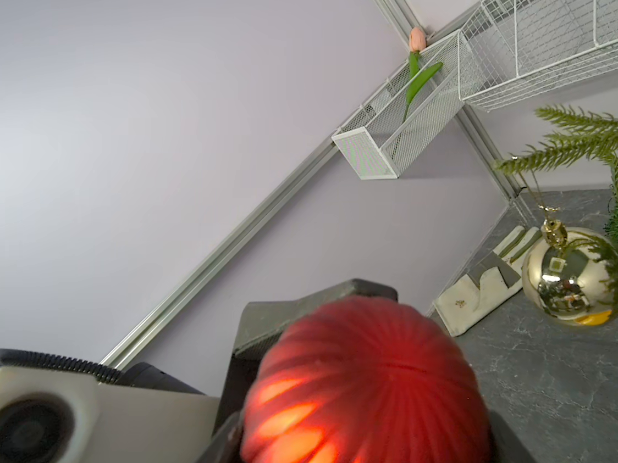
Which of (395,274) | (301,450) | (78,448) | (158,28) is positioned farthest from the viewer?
(395,274)

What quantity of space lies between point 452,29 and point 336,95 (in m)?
0.245

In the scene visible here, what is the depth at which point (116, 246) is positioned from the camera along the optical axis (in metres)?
0.645

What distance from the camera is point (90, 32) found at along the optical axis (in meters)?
0.632

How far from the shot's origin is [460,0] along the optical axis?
2.062ft

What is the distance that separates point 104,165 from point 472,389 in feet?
2.216

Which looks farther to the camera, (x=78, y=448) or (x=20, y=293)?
(x=20, y=293)

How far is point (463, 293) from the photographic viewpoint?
2.337ft

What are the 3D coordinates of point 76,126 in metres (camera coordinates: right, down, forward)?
(-0.354, -0.154, 0.629)

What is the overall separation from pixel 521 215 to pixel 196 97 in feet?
2.252

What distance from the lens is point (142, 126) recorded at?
0.652m

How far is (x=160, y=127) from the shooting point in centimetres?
65.8

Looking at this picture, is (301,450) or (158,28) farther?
(158,28)

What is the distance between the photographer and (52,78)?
24.46 inches

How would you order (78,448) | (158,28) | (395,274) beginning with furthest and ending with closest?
(395,274) > (158,28) > (78,448)

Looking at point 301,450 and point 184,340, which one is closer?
point 301,450

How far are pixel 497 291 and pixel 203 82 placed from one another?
63.4cm

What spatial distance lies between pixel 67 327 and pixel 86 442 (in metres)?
0.590

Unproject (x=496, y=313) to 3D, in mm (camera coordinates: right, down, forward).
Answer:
(336, 135, 617)

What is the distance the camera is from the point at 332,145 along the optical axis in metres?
0.720

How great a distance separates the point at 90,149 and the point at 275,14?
0.386 metres

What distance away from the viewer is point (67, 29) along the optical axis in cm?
62.5

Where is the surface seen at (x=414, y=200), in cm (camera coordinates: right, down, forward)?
(23.5, -6.4, 78.4)
